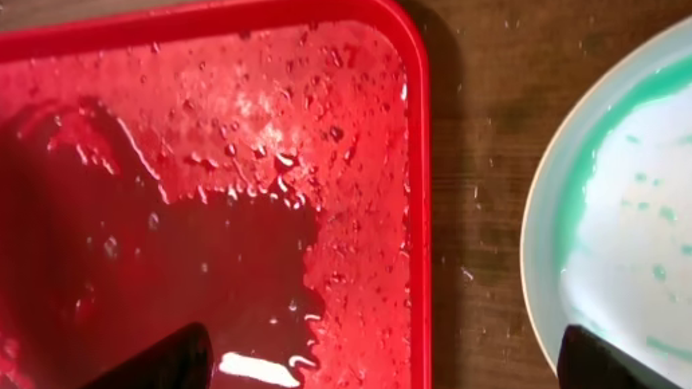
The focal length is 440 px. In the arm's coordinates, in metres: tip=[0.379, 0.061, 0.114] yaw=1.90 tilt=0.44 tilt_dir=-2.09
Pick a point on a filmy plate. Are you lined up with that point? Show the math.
Filmy plate: pixel (671, 238)
Spot straight below the gripper: (461, 234)
Gap right in the image ≈ 0.086 m
Gap up in the image ≈ 0.007 m
Image right, in the arm's axes = (cos(yaw), sin(yaw)) = (cos(1.90), sin(1.90)) = (-0.323, 0.946)
Image up, in the arm's axes = (-sin(yaw), cos(yaw)) = (-0.946, -0.323)
Move = gap right × image right + gap up × image up = 0.086 × (-0.323, 0.946) + 0.007 × (-0.946, -0.323) = (-0.034, 0.079) m
Goal = tip + move = (0.379, 0.061) + (-0.034, 0.079) = (0.345, 0.140) m
Length of the move = √((-0.034)² + 0.079²) = 0.086 m
Lined up (within 0.02 m)? 0.086 ≥ 0.02, so no
